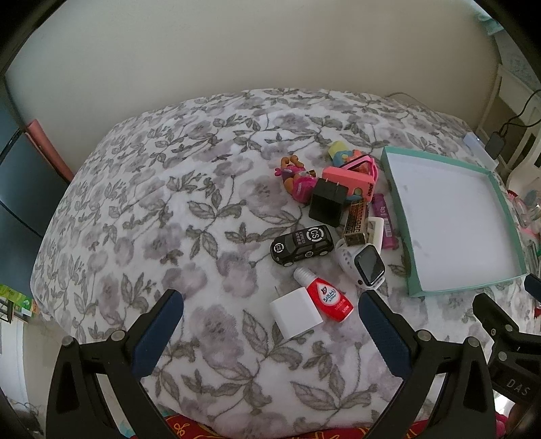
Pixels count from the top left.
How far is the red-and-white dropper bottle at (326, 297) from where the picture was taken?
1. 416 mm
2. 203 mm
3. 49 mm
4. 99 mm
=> 2. 203 mm
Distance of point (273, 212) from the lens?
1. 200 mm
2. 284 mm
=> 2. 284 mm
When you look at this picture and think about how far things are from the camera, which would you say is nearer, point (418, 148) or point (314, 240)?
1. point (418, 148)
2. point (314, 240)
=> 2. point (314, 240)
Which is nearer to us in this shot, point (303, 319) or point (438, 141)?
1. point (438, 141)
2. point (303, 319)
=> 2. point (303, 319)
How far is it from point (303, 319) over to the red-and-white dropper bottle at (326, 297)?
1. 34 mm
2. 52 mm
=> 1. 34 mm
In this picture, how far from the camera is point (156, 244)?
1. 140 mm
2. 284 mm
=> 2. 284 mm
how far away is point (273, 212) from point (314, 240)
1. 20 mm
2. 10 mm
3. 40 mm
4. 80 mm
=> 4. 80 mm
